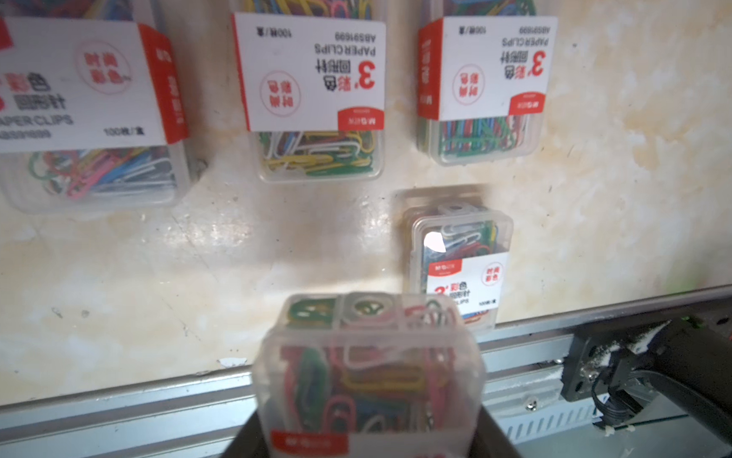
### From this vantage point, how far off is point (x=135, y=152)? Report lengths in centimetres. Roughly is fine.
It's roughly 10 cm from the lens.

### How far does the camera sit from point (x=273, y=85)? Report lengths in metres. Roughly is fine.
0.10 m from the camera.

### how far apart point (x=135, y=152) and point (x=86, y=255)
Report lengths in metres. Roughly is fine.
Around 0.06 m, point to point.

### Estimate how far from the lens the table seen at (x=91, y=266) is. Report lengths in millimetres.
Depth: 126 mm.

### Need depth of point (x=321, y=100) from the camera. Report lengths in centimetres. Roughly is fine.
Looks like 10 cm.

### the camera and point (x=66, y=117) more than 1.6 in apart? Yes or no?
yes

